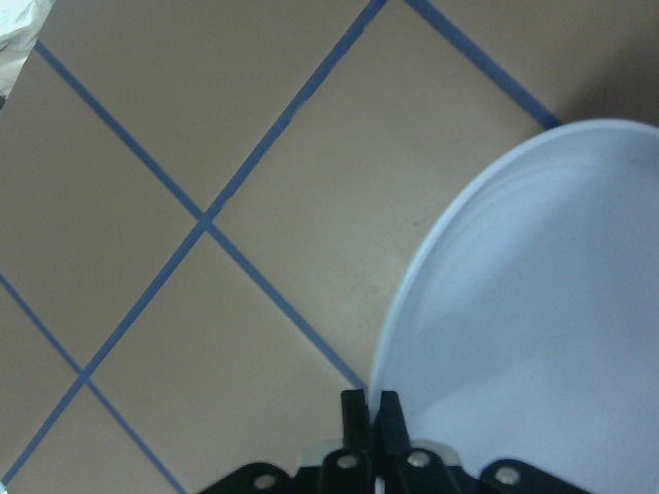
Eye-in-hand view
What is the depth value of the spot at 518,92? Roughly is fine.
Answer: Roughly 31 centimeters from the viewpoint.
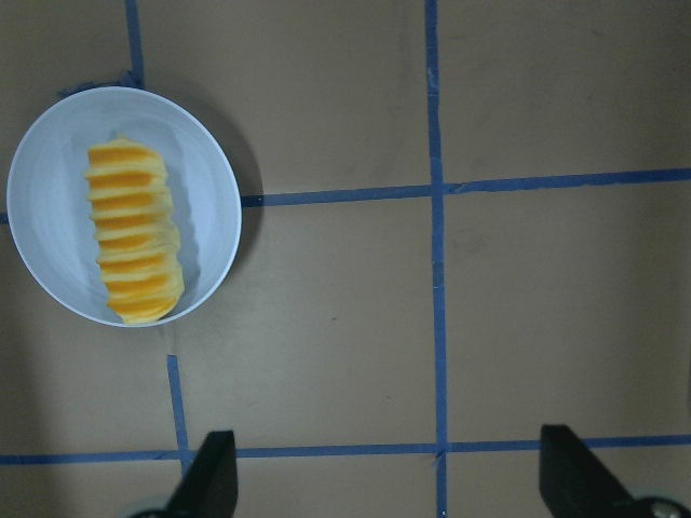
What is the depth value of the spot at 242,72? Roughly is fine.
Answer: Roughly 43 centimeters from the viewpoint.
